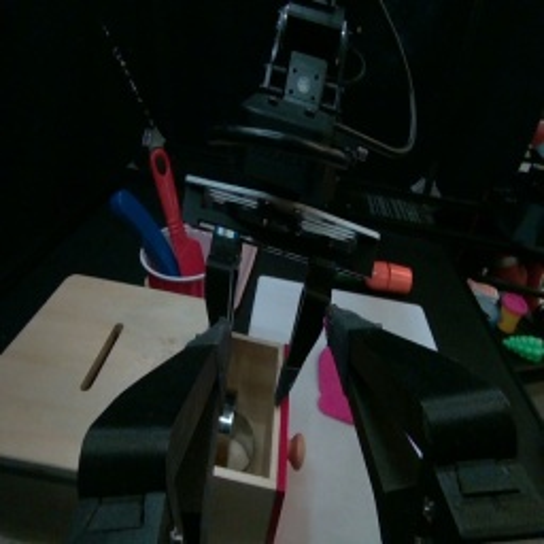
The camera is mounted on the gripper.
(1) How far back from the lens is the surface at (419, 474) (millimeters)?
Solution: That's 79 mm.
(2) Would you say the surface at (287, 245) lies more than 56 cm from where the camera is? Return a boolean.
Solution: false
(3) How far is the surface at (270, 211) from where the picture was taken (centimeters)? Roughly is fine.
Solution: The depth is 22 cm.
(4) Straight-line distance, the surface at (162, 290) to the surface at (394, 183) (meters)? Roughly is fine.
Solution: About 0.82 m, straight-line.
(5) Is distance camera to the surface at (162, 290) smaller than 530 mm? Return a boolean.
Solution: true
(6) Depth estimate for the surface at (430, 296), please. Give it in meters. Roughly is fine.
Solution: Maybe 0.58 m.
